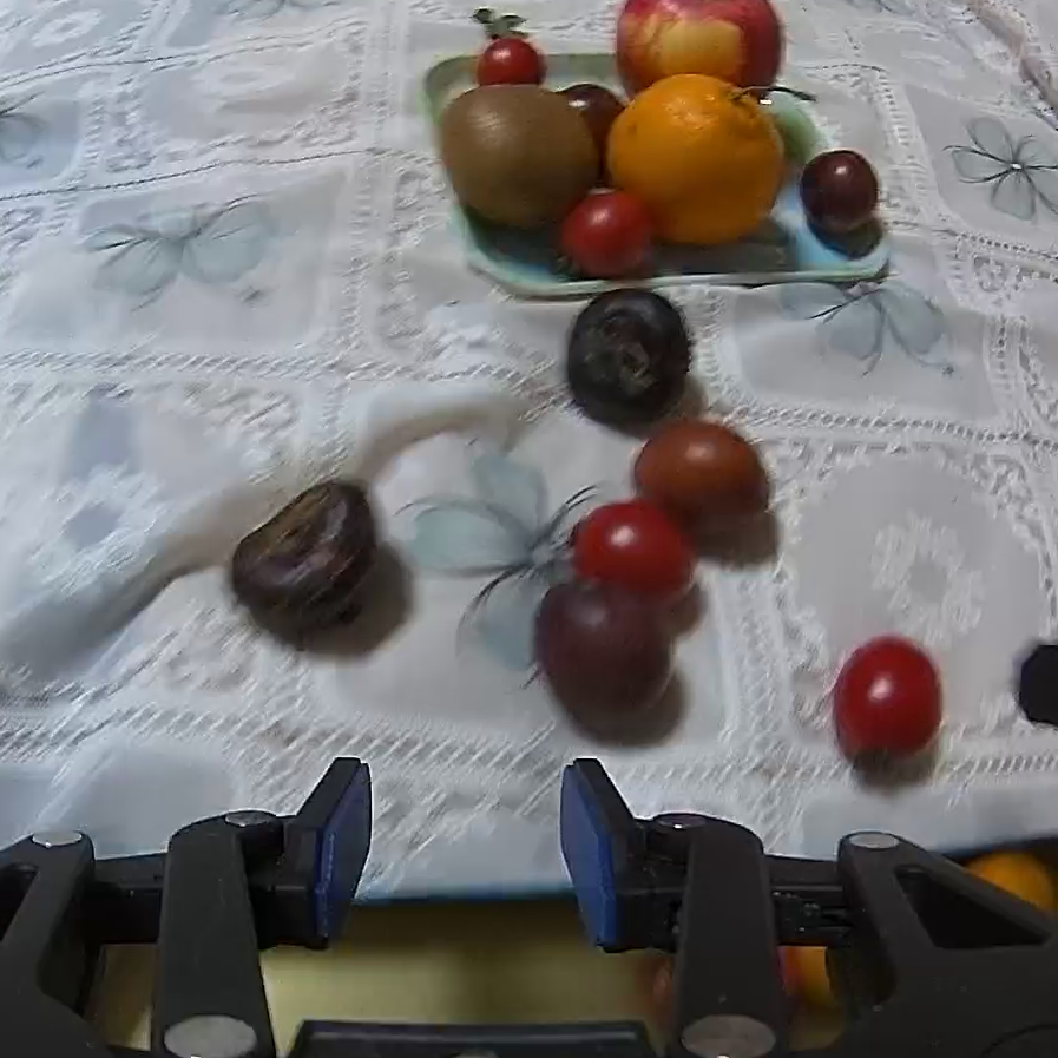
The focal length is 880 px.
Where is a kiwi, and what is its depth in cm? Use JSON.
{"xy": [513, 149], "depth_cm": 29.2}
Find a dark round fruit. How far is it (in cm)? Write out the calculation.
Location: (631, 350)
Endpoints: (629, 289), (629, 425)
Size in pixels = 425 - 289 = 136 px
True size ≈ 4.5 cm
Distance = focal length × true size / size in pixels = 880 × 4.5 / 136 = 29.1 cm
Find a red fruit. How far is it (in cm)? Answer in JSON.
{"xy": [887, 691], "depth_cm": 22.4}
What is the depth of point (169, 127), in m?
0.339
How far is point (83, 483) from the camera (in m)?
0.245
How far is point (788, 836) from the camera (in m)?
0.226
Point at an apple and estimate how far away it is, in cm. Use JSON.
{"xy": [684, 15], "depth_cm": 30.4}
